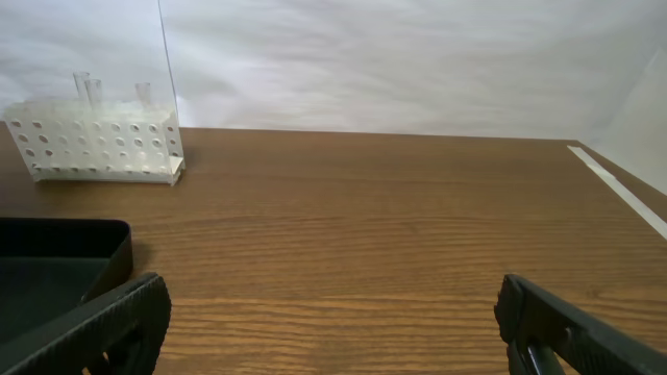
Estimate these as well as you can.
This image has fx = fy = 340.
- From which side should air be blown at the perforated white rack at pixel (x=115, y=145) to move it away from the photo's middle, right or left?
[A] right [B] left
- A
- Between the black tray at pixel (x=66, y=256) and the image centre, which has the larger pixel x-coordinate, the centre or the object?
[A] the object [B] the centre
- B
